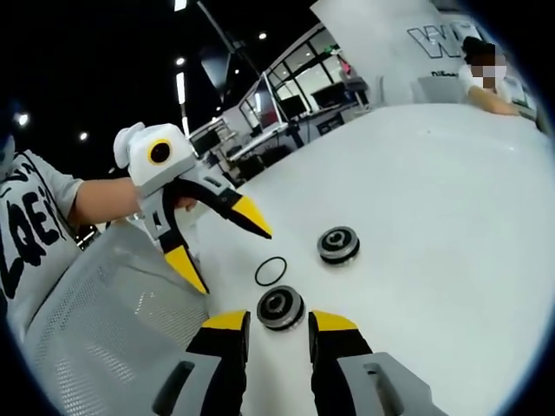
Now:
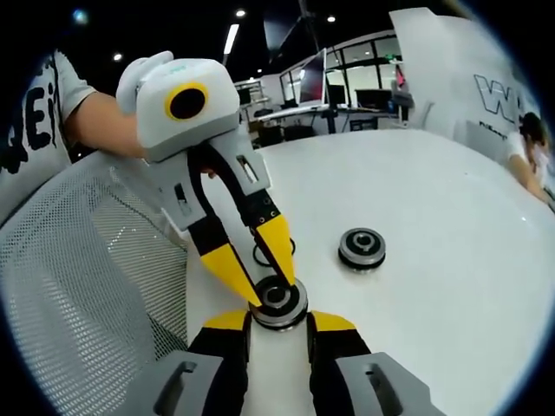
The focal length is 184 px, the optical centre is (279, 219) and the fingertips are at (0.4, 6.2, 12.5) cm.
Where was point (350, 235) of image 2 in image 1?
[324, 238]
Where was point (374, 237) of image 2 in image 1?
[344, 231]
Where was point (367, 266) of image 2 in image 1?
[345, 257]
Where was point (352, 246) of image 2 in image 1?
[328, 246]
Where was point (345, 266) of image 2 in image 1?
[328, 264]
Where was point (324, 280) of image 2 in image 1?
[313, 280]
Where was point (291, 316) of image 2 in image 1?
[288, 316]
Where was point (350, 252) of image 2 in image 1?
[327, 252]
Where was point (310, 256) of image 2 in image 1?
[298, 264]
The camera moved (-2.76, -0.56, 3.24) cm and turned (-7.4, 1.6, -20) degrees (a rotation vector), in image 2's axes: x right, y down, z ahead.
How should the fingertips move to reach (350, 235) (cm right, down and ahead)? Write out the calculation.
Same point in image 1: (324, 238)
Lens distortion: too large to triangulate
Depth ≈ 15.4 cm
Right of the camera ≈ 6.3 cm
Down from the camera ≈ 1.4 cm
From the fingertips = (right, down, depth) - fingertips = (6.3, 1.4, 15.4) - (0.4, 6.2, 12.5) = (5.9, -4.8, 2.9) cm
Would closing now pinch that exact spot? no
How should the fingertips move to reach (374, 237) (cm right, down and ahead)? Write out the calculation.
Same point in image 1: (344, 231)
Lens distortion: too large to triangulate
Depth ≈ 14.4 cm
Right of the camera ≈ 8.2 cm
Down from the camera ≈ 1.5 cm
From the fingertips = (right, down, depth) - fingertips = (8.2, 1.5, 14.4) - (0.4, 6.2, 12.5) = (7.8, -4.7, 1.9) cm
Would closing now pinch that exact spot? no
